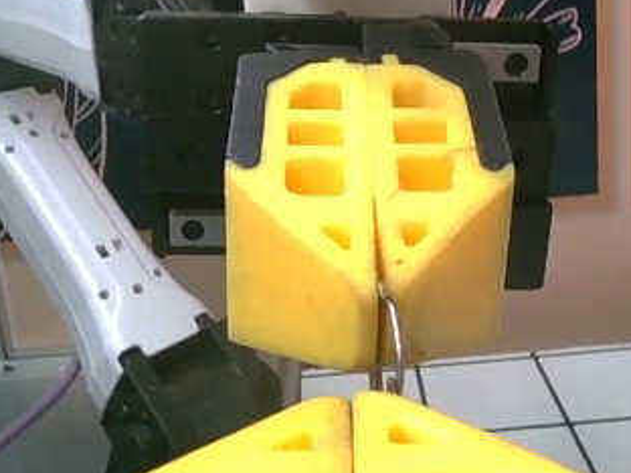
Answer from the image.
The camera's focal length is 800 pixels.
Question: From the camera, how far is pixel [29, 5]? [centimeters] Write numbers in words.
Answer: Thirty-eight centimetres

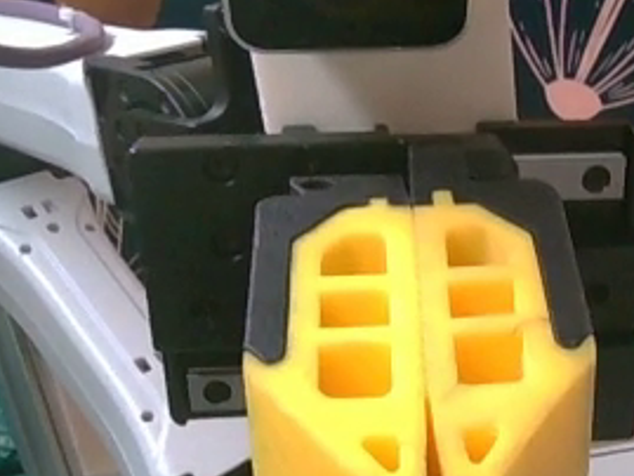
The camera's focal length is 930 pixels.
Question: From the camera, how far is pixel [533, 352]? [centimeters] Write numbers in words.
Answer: Thirteen centimetres

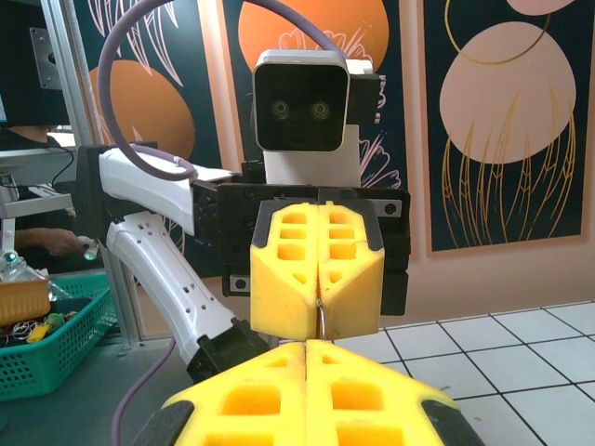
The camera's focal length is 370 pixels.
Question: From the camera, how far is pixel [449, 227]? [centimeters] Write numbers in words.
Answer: Seventy-three centimetres

